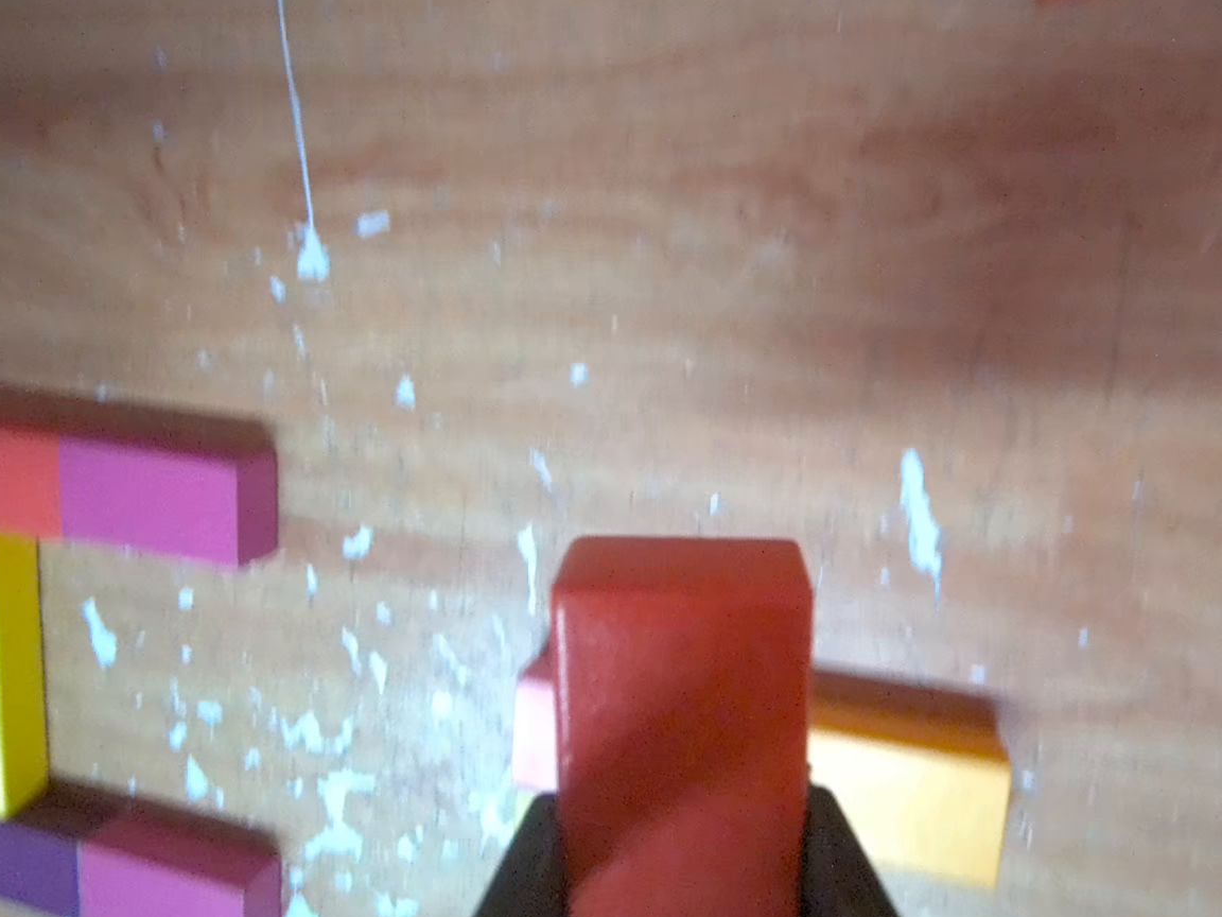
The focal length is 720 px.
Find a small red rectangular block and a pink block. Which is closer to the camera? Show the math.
Small red rectangular block: at (679, 613), depth ≈ 7.9 cm
Pink block: at (177, 875), depth ≈ 21.9 cm
Depths: 7.9 < 21.9
Answer: small red rectangular block
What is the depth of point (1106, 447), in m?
0.168
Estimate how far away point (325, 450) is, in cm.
21.0
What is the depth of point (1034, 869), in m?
0.182
